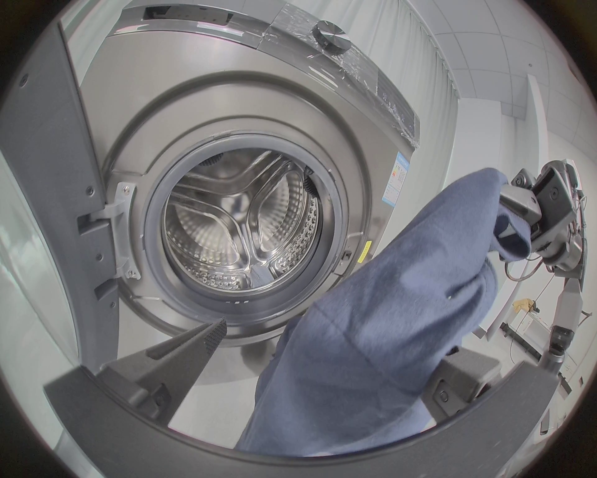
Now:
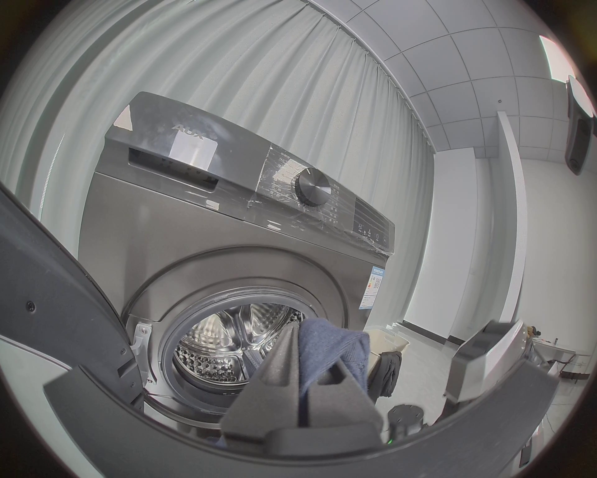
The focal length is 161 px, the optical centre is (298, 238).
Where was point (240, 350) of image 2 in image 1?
[248, 267]
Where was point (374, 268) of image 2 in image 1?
[399, 155]
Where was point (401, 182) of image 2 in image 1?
[422, 115]
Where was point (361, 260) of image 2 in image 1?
[386, 136]
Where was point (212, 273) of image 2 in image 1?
[214, 106]
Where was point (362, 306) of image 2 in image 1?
[385, 198]
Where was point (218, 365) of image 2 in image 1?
[225, 282]
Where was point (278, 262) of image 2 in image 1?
[293, 105]
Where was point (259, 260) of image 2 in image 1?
[271, 97]
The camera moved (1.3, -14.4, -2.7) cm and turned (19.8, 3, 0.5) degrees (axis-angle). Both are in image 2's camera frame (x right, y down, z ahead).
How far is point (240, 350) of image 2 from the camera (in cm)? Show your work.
In image 1: (248, 267)
Lens distortion: too large to triangulate
Depth by eye ≈ 53.1 cm
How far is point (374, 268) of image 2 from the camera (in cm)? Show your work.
In image 1: (399, 155)
Lens distortion: too large to triangulate
Depth by eye ≈ 36.9 cm
